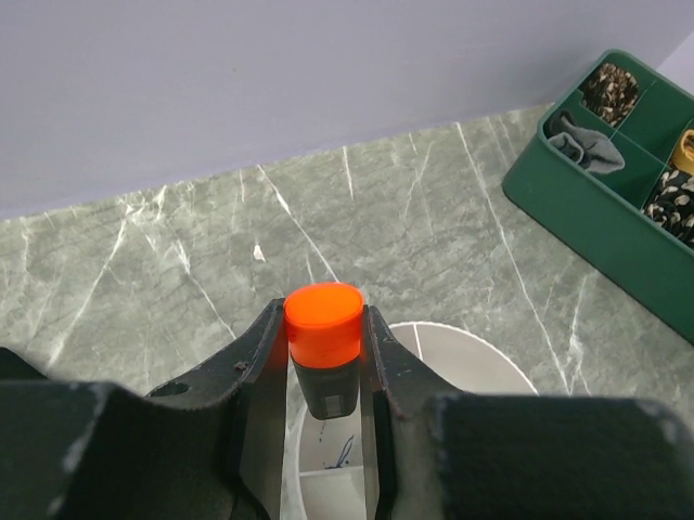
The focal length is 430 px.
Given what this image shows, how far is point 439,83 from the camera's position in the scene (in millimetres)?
427

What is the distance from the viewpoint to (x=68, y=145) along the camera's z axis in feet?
0.985

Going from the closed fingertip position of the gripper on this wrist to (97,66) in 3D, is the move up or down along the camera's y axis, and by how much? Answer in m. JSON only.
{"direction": "up", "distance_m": 0.141}

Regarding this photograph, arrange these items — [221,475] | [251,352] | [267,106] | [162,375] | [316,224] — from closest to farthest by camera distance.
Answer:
[221,475] < [251,352] < [162,375] < [267,106] < [316,224]

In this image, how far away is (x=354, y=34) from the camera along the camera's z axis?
1.078 ft

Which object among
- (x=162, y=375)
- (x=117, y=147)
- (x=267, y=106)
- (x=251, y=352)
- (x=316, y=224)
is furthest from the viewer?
(x=316, y=224)

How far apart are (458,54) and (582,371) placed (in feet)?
1.027

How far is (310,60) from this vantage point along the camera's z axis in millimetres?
332

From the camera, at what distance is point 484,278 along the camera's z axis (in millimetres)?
395

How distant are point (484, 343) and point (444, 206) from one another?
20.3cm

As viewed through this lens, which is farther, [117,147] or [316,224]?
[316,224]

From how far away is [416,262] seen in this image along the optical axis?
38.7 centimetres

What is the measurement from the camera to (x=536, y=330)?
1.248ft

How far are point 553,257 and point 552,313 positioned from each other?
0.065 m

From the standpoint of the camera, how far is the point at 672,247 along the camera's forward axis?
35.6cm

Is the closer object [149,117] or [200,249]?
[149,117]

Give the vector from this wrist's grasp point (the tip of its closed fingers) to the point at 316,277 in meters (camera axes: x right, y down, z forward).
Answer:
(-0.019, -0.005, 0.208)

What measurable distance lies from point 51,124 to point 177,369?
187 mm

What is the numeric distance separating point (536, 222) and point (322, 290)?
0.368 metres

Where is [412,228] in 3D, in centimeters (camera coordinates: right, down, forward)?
(6.4, -3.3, 40.5)

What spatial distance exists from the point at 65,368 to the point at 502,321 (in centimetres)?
34.3

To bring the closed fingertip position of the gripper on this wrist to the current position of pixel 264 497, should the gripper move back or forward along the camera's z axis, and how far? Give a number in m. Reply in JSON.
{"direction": "back", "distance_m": 0.059}

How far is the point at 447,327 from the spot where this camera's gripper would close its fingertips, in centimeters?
12.7

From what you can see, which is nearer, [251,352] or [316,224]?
[251,352]

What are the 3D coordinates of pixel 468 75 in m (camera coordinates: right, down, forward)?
(0.127, -0.193, 0.434)

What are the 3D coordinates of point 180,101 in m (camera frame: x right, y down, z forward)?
(-0.122, -0.119, 0.311)

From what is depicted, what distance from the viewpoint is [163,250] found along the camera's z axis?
0.339 metres
